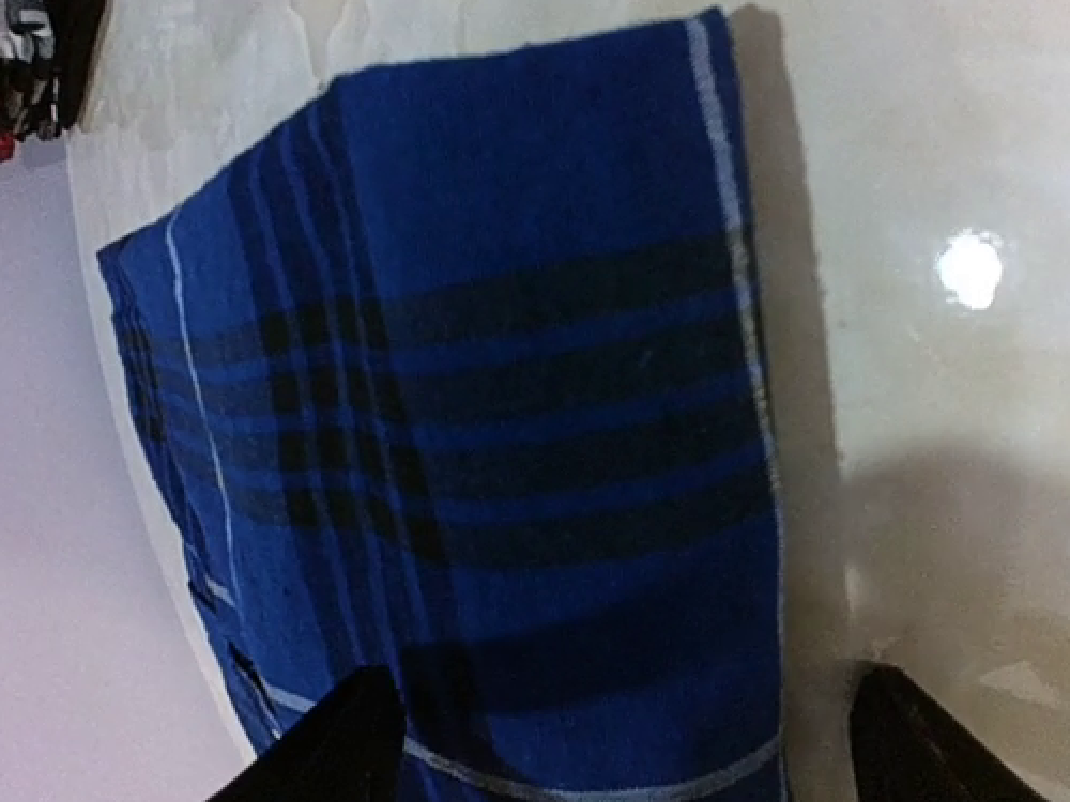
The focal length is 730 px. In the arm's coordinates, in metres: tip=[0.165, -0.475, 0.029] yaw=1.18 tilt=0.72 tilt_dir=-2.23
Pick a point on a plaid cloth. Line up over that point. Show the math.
Plaid cloth: pixel (441, 345)
Where the gripper would land: (626, 711)
Gap right in the image ~ -0.014 m
Gap up in the image ~ 0.054 m
Image right, in the arm's axes = (cos(yaw), sin(yaw)) = (cos(1.18), sin(1.18)) = (0.381, 0.925)
Image up, in the arm's axes = (-sin(yaw), cos(yaw)) = (-0.925, 0.381)
Move = gap right * image right + gap up * image up = -0.014 * (0.381, 0.925) + 0.054 * (-0.925, 0.381) = (-0.055, 0.008) m
Target = tip + move = (0.165, -0.475) + (-0.055, 0.008) = (0.110, -0.467) m
Length of the move = sqrt((-0.055)**2 + 0.008**2) = 0.056 m
Already lined up (within 0.02 m)? 0.056 >= 0.02, so no
